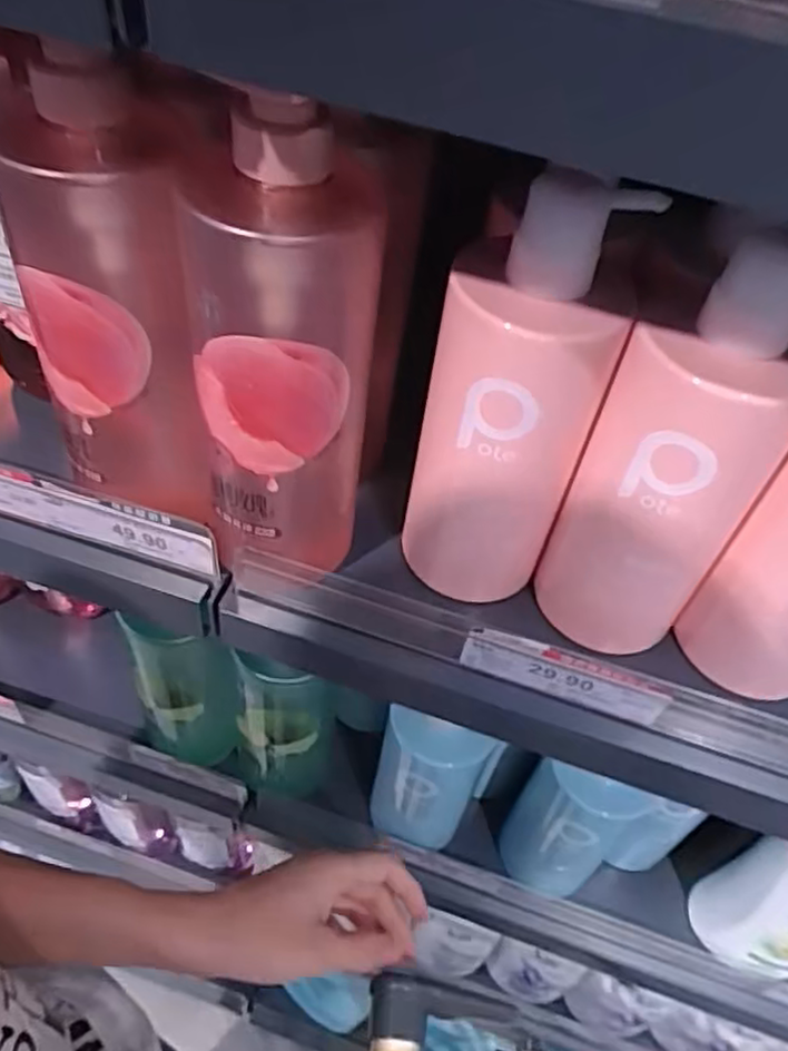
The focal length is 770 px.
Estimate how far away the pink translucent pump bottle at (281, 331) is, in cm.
35.4
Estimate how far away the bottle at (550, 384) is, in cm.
36.1
